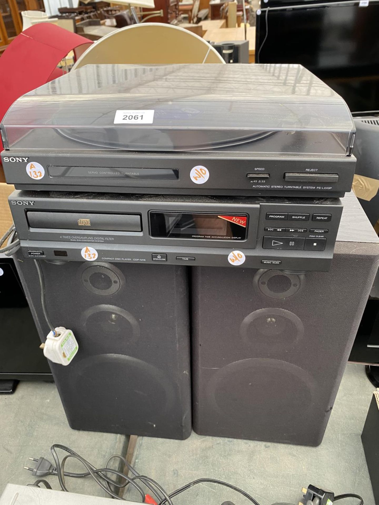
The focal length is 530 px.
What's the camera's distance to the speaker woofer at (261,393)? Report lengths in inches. Around 29.2 inches.
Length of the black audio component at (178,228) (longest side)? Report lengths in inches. Maybe 13.9 inches.
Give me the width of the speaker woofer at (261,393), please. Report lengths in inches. About 6.0 inches, judging by the image.
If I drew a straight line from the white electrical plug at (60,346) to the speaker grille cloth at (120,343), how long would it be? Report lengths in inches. That's roughly 3.1 inches.
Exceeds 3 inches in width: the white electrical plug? no
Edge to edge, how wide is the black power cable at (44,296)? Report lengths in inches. It's about 0.2 inches across.
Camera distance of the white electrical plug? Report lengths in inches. Close to 26.9 inches.
